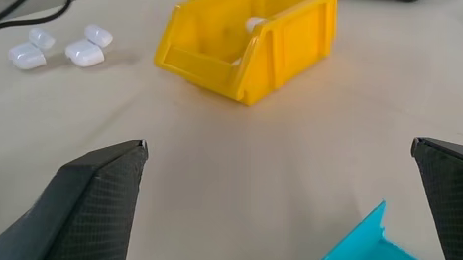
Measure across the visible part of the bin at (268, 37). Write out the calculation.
True size ≈ 17.8 cm
Edges: (173, 14), (328, 53)
Size in the image = sqrt((328 - 173)^2 + (53 - 14)^2) = 160 px
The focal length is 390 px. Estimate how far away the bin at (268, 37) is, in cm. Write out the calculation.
Distance from the camera = focal length * true size / size in the image = 390 * 17.8 / 160 = 43.4 cm
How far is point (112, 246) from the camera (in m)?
0.077
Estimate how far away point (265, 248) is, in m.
0.242
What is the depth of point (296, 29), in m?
0.391
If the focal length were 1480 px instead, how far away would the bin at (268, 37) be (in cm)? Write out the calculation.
Distance from the camera = focal length * true size / size in the image = 1480 * 17.8 / 160 = 164.7 cm
